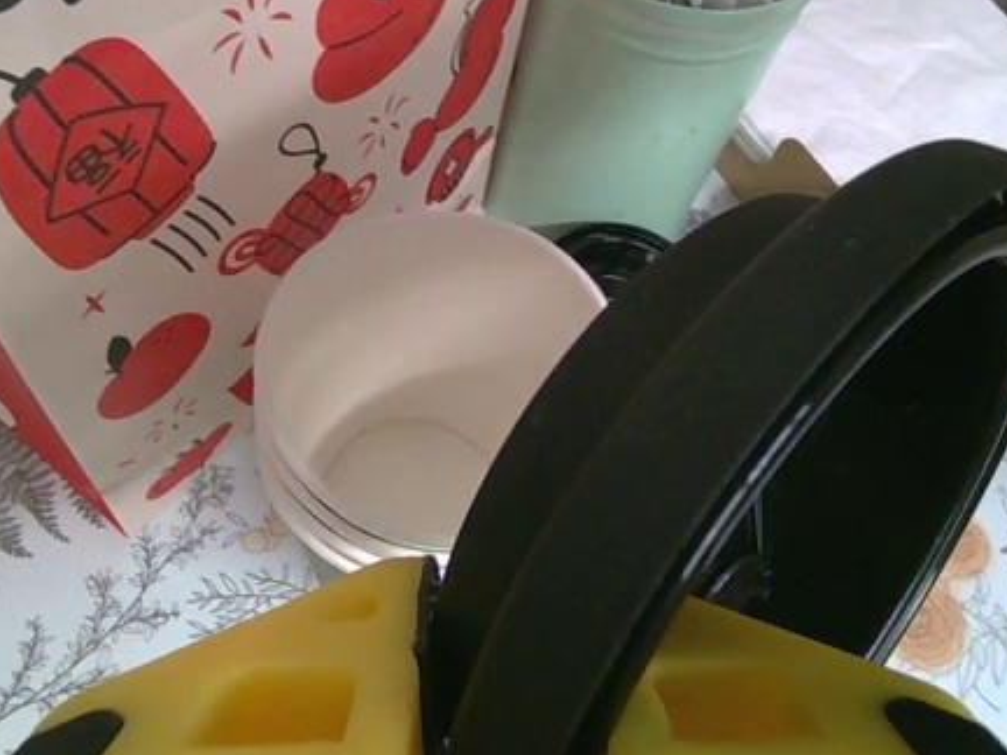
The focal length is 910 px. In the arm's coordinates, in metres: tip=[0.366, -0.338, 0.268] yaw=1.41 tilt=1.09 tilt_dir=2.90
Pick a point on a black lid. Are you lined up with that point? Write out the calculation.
Black lid: pixel (784, 415)
Where the gripper would land if it went straight down: (503, 608)
Offset right in the picture ≈ 0.011 m
Offset up in the picture ≈ -0.001 m
Picture right, in the arm's axes = (cos(yaw), sin(yaw)) = (cos(1.41), sin(1.41)) = (0.160, 0.987)
Picture up, in the arm's axes = (-sin(yaw), cos(yaw)) = (-0.987, 0.160)
Move = offset right × picture right + offset up × picture up = 0.011 × (0.160, 0.987) + (-0.001) × (-0.987, 0.160) = (0.003, 0.011) m
New position = tip + move = (0.366, -0.338) + (0.003, 0.011) = (0.369, -0.327) m
Length of the move = √(0.003² + 0.011²) = 0.011 m
Lined up (within 0.02 m)? 0.011 < 0.02, so yes
